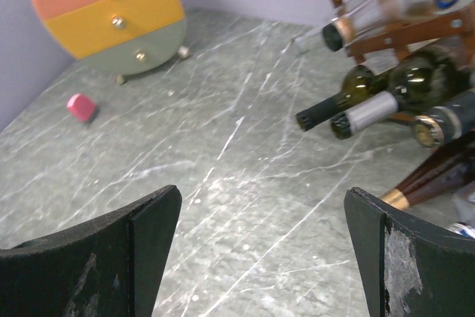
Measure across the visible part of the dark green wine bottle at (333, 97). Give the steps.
Actual size: about 12.4 cm
Opposite edges: (296, 119), (375, 74)
Apparent size = sqrt((375 - 296)^2 + (119 - 74)^2) = 91 px
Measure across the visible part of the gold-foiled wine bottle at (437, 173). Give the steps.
Actual size: about 4.6 cm
Opposite edges: (429, 156), (447, 192)
Apparent size = sqrt((447 - 429)^2 + (192 - 156)^2) = 40 px
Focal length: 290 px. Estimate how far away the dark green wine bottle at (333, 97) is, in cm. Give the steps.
Depth = focal length * actual size / apparent size = 290 * 12.4 / 91 = 39.5 cm
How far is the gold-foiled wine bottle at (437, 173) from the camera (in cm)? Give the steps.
Depth = focal length * actual size / apparent size = 290 * 4.6 / 40 = 33.4 cm
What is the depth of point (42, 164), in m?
0.551
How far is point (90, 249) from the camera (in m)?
0.077
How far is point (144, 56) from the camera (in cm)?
57.7
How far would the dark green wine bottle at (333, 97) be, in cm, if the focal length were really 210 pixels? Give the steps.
Depth = focal length * actual size / apparent size = 210 * 12.4 / 91 = 28.6 cm
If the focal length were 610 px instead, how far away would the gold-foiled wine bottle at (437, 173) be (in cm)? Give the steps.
Depth = focal length * actual size / apparent size = 610 * 4.6 / 40 = 70.2 cm
